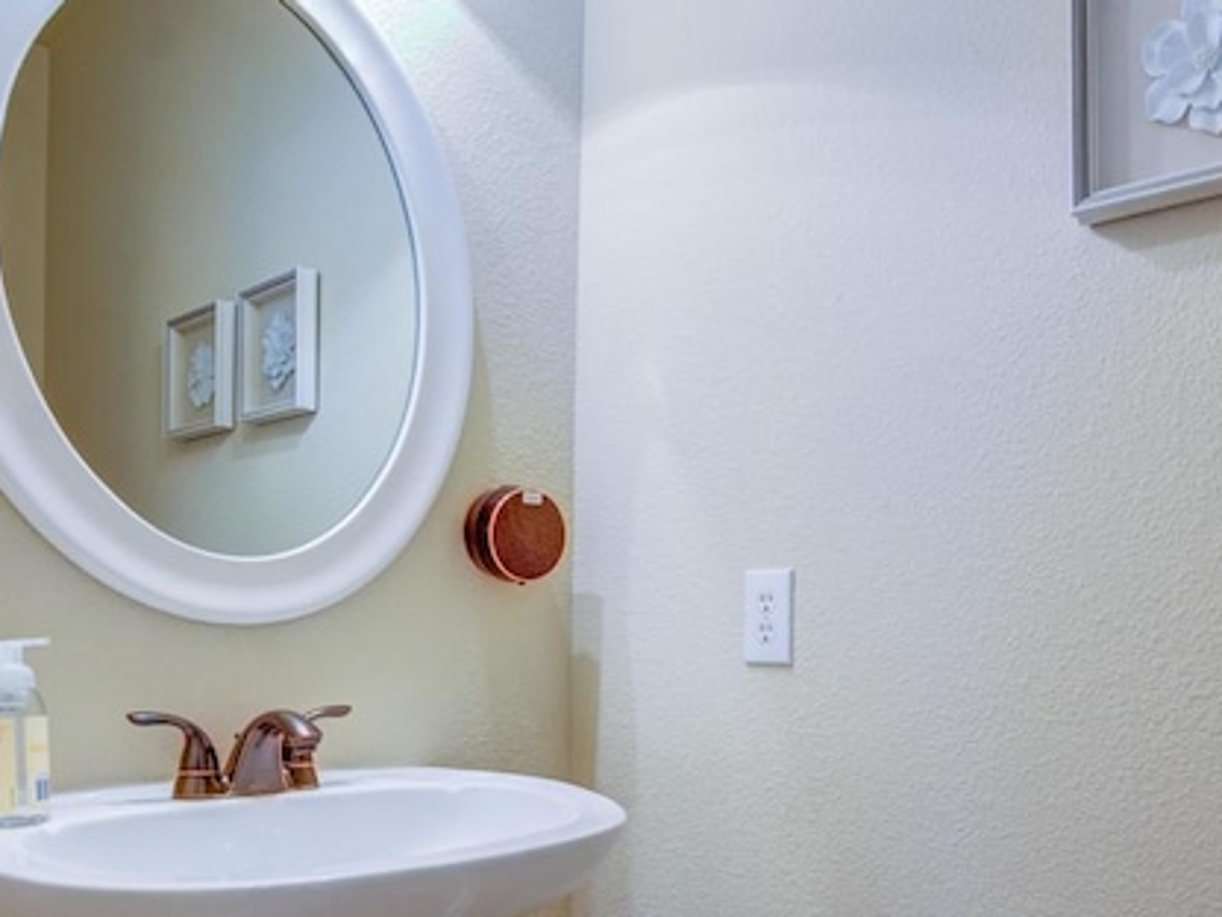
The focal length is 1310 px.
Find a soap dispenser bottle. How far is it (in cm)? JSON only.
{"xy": [7, 739], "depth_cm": 122.6}
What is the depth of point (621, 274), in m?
1.80
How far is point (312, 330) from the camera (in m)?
1.57
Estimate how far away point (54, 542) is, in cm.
133.9
